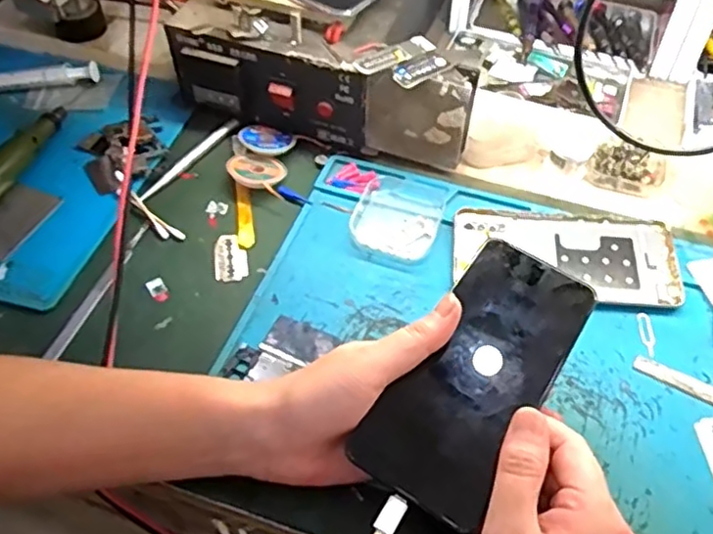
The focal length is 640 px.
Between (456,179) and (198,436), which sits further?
(456,179)

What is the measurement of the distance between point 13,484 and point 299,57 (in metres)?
0.331

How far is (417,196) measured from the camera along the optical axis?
0.495m

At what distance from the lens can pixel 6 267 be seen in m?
0.459

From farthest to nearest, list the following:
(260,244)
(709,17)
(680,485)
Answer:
(709,17)
(260,244)
(680,485)

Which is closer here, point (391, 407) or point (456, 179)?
point (391, 407)

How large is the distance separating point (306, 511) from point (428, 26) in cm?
48.3

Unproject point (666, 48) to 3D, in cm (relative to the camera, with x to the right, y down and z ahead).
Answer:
(29.0, -20.5, 57.9)

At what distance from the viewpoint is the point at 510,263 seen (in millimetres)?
373

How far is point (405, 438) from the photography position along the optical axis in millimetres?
324

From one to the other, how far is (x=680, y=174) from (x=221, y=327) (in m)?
0.381

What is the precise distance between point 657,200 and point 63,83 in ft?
1.694

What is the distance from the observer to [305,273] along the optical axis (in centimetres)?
45.7

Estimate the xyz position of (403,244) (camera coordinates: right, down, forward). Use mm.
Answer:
(35, -16, 471)

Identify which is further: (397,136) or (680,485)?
(397,136)

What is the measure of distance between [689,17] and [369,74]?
0.313 meters

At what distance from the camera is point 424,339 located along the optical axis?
332 mm

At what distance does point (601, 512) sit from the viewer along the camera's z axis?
28.4 centimetres

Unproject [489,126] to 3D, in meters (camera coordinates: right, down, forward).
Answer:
(0.114, -0.121, 0.541)

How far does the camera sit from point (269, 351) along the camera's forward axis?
42.3 centimetres

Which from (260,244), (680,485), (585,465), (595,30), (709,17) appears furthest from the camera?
(595,30)

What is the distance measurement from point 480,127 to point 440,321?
0.261 meters

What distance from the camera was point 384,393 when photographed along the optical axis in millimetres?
330
